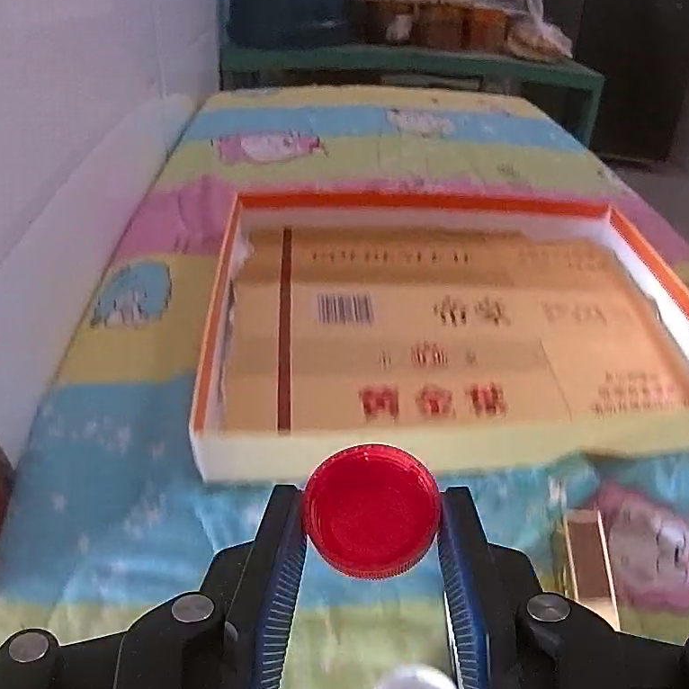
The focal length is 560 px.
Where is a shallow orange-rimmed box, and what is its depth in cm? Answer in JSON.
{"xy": [683, 430], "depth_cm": 25.7}
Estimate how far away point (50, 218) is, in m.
0.283
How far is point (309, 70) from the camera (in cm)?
102.2
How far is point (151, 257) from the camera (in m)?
0.375
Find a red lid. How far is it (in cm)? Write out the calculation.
Position in the image: (373, 503)
Edge pixels: (371, 444), (371, 578)
Size in pixels = 578 - 444 = 134 px
Actual size: about 3.1 cm
Distance from the camera = focal length * actual size / size in pixels = 560 * 3.1 / 134 = 13.0 cm
